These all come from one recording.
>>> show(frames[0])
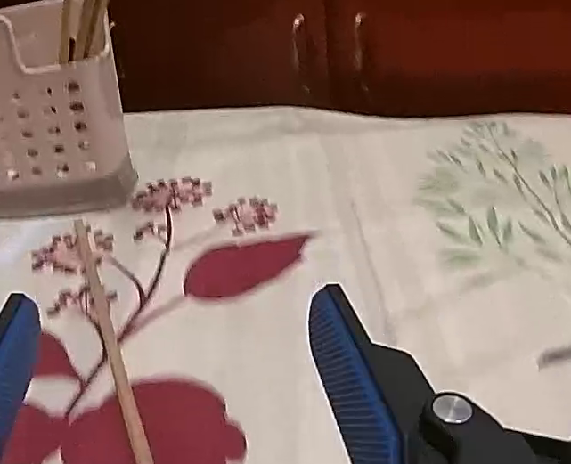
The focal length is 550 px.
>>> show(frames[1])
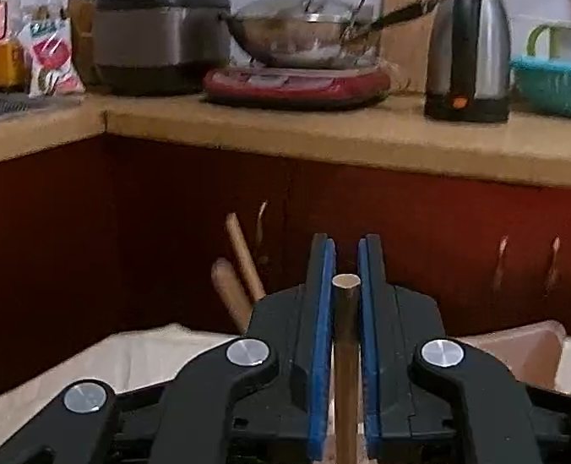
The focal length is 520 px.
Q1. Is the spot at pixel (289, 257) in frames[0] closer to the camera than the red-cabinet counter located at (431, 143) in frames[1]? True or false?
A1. true

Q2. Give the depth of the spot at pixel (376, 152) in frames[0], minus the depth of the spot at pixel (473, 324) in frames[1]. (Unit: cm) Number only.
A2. -30.1

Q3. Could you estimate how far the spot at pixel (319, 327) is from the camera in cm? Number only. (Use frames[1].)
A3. 9.1

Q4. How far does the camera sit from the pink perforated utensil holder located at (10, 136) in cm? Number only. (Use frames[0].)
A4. 33.1

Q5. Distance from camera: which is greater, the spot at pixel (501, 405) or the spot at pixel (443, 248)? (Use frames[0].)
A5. spot at pixel (443, 248)

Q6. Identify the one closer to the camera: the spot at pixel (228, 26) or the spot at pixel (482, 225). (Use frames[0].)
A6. spot at pixel (482, 225)

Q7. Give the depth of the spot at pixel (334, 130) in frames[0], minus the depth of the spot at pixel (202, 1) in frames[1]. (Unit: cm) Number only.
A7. -50.8

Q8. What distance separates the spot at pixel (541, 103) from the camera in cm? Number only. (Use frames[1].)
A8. 87.9

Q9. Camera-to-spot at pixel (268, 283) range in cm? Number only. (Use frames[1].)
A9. 85.1

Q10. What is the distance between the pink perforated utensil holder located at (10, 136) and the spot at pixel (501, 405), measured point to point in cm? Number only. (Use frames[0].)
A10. 33.0

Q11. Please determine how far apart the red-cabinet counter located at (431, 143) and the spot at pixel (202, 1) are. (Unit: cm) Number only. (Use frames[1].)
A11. 60.5

